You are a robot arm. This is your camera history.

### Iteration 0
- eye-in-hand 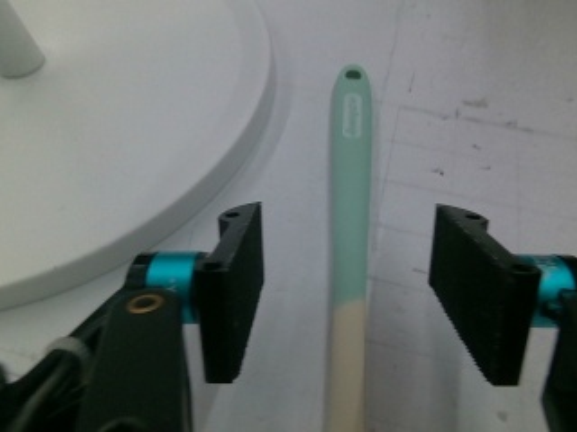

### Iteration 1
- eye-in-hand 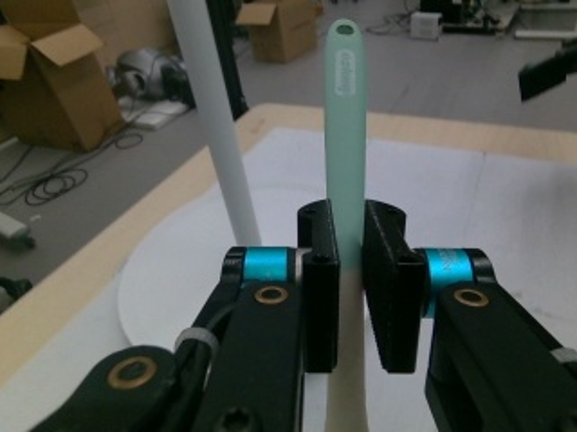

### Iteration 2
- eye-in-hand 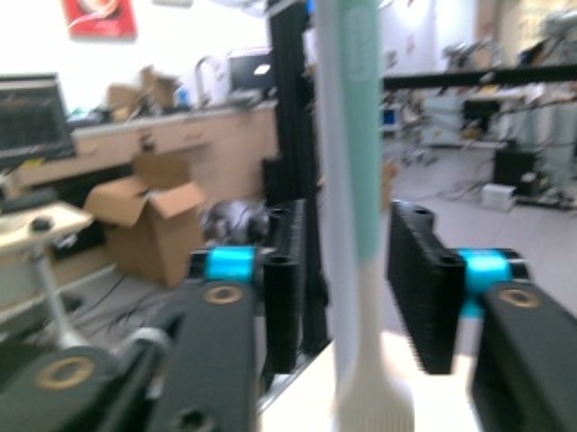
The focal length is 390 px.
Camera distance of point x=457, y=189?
329.6 cm
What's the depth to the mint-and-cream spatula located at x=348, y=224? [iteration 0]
13.0 cm
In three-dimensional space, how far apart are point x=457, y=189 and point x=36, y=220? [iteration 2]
303.9 cm
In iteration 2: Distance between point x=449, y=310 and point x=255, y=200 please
315.8 cm
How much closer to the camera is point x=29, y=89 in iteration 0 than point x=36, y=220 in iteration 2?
108.6 cm
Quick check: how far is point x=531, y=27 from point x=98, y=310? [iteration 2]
472.5 cm
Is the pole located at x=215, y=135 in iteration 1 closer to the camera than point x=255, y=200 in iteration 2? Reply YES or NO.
YES
